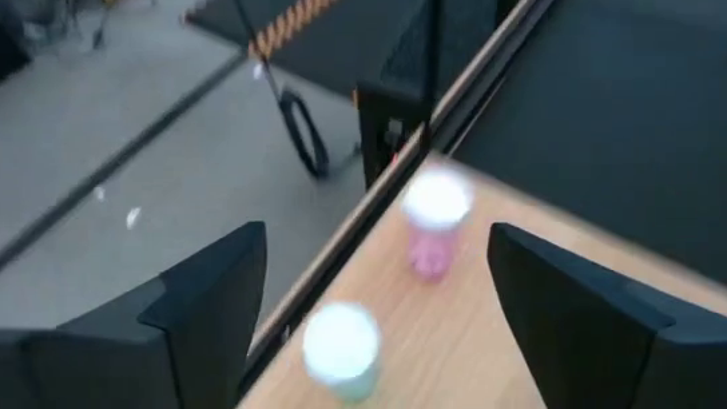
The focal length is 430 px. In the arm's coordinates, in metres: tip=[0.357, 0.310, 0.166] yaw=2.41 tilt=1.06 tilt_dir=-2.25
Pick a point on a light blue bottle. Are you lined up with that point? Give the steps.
Light blue bottle: at (341, 345)
Going straight down, the gripper lands at: (385, 374)
Gap right in the image: about -0.015 m
Gap up in the image: about -0.006 m, after correcting for the viewing angle (in raw pixels, the point is above the landing spot)
Image right, in the arm's axes = (cos(yaw), sin(yaw)) = (cos(2.41), sin(2.41)) = (-0.744, 0.668)
Image up, in the arm's axes = (-sin(yaw), cos(yaw)) = (-0.668, -0.744)
Move = gap right * image right + gap up * image up = -0.015 * (-0.744, 0.668) + (-0.006) * (-0.668, -0.744) = (0.015, -0.006) m
New position = tip + move = (0.357, 0.310) + (0.015, -0.006) = (0.372, 0.304) m
Distance to move = sqrt(0.015^2 + (-0.006)^2) = 0.016 m
Lined up (within 0.02 m)? 0.016 < 0.02, so yes
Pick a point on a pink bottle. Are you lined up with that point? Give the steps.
Pink bottle: at (433, 225)
Going straight down, the gripper lands at: (385, 374)
Gap right in the image: about 0.023 m
Gap up in the image: about 0.038 m
Image right, in the arm's axes = (cos(yaw), sin(yaw)) = (cos(2.41), sin(2.41)) = (-0.744, 0.668)
Image up, in the arm's axes = (-sin(yaw), cos(yaw)) = (-0.668, -0.744)
Move = gap right * image right + gap up * image up = 0.023 * (-0.744, 0.668) + 0.038 * (-0.668, -0.744) = (-0.042, -0.013) m
New position = tip + move = (0.357, 0.310) + (-0.042, -0.013) = (0.315, 0.297) m
Distance to move = sqrt((-0.042)^2 + (-0.013)^2) = 0.044 m
Lined up (within 0.02 m)? 0.044 >= 0.02, so no
